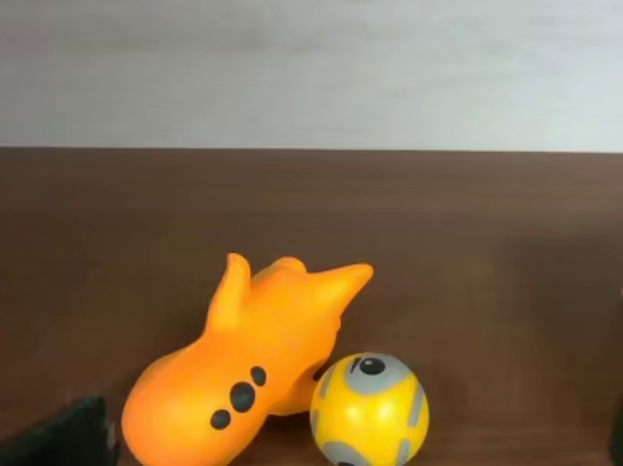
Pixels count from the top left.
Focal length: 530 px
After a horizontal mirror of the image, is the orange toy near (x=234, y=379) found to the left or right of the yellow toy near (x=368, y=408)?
right
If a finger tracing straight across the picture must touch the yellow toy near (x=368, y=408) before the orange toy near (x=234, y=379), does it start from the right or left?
right
